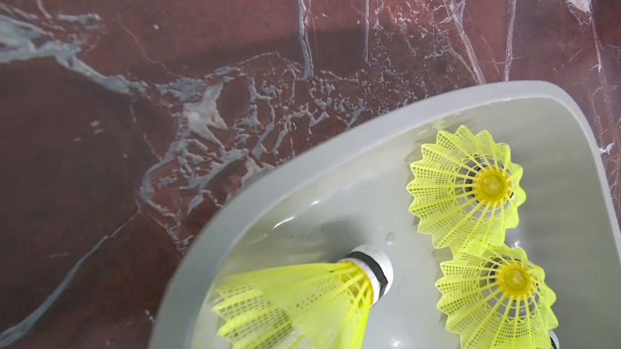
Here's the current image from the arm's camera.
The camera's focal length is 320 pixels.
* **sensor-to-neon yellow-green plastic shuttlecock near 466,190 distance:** 7.3 inches
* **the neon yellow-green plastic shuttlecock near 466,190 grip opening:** 2.3 inches
